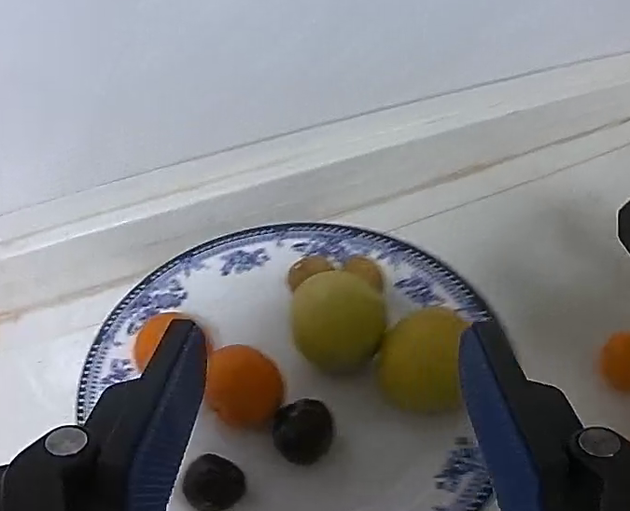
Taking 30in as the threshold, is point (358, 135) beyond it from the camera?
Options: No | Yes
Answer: No
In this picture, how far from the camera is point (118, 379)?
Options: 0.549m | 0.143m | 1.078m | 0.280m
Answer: 0.280m
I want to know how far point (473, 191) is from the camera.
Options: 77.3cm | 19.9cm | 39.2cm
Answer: 39.2cm
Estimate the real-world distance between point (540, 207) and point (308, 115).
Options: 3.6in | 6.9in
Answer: 6.9in
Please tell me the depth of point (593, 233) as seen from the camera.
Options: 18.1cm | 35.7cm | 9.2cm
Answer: 35.7cm
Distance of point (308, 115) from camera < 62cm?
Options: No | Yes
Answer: Yes
